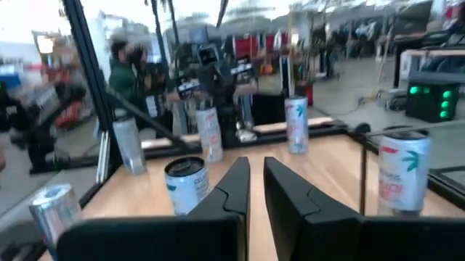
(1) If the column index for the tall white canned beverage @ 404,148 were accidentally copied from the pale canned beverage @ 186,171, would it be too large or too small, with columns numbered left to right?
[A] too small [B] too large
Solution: [A]
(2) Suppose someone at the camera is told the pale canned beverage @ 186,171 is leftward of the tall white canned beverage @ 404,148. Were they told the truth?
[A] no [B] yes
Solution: [B]
